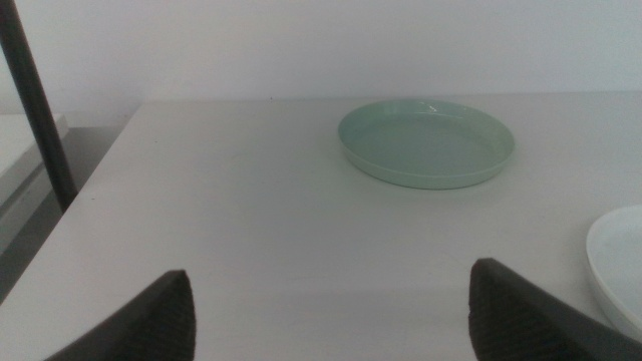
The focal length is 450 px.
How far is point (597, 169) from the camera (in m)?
0.463
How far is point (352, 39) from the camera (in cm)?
59.0
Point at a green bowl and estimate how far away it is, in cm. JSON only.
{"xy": [426, 142], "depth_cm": 51.1}
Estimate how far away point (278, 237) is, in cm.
37.8
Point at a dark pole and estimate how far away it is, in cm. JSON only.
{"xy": [36, 100], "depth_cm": 38.2}
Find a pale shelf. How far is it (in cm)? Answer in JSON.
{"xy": [20, 150], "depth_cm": 49.8}
